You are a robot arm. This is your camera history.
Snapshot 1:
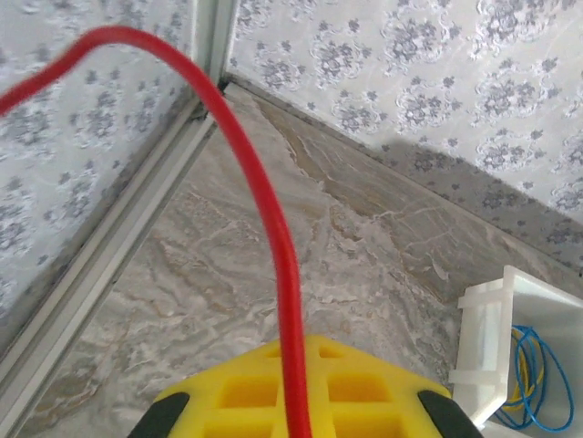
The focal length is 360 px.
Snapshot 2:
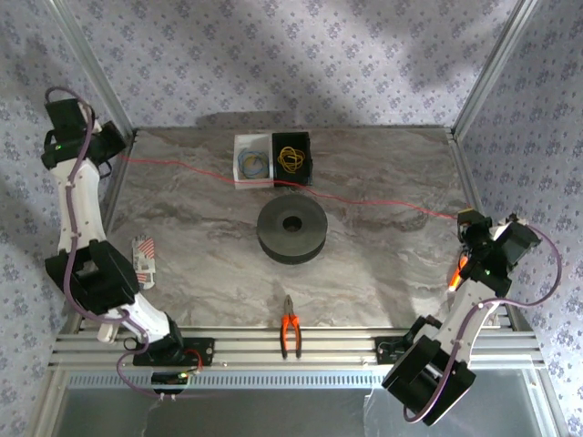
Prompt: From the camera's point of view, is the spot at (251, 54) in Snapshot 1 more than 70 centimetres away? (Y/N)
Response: N

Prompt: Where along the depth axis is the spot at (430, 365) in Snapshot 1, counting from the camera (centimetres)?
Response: 41.2 centimetres

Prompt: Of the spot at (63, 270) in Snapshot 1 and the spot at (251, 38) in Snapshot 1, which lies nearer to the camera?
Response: the spot at (63, 270) in Snapshot 1

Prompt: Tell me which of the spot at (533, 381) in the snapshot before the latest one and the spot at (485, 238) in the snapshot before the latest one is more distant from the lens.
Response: the spot at (485, 238) in the snapshot before the latest one

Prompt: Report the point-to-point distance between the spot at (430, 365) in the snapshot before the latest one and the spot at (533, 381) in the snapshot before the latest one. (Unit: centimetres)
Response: 12.8 centimetres

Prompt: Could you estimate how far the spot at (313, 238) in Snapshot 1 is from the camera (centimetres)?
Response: 42.6 centimetres

